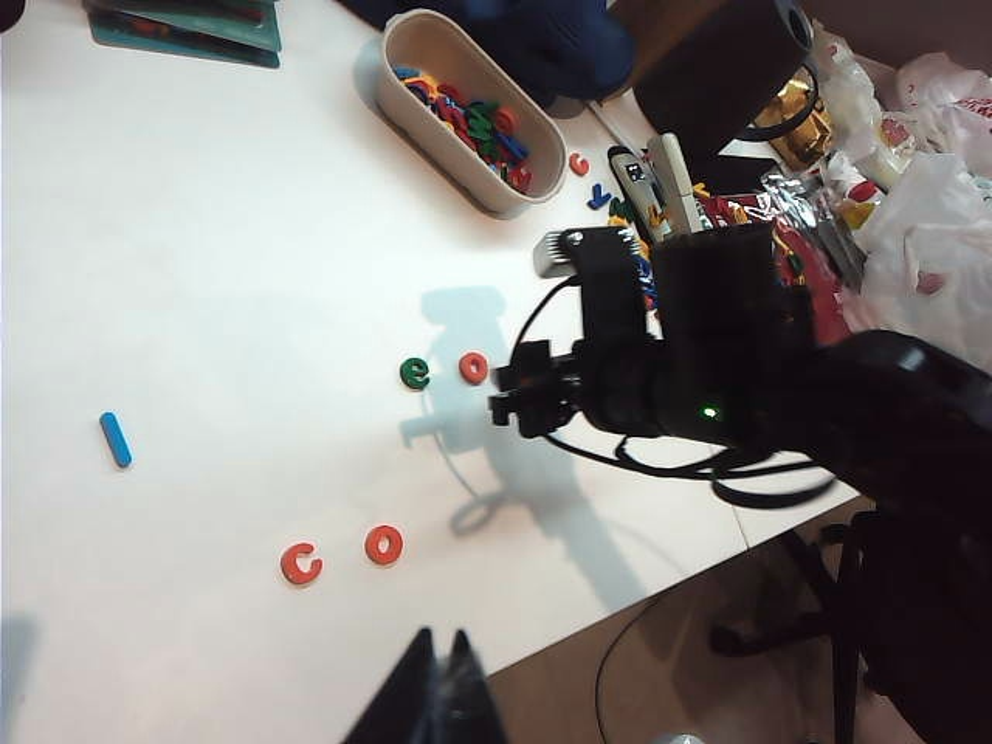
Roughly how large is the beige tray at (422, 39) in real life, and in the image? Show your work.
Actual size: about 18.9 cm
Opposite edges: (384, 32), (550, 198)
Size in pixels = sqrt((550 - 384)^2 + (198 - 32)^2) = 235 px
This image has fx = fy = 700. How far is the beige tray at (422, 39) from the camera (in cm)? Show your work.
Depth = focal length * actual size / size in pixels = 700 * 18.9 / 235 = 56.3 cm
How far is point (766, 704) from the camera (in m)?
1.751
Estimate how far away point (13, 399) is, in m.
0.376
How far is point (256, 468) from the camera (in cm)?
43.5
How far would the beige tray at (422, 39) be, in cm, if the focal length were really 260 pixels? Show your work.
Depth = focal length * actual size / size in pixels = 260 * 18.9 / 235 = 20.9 cm
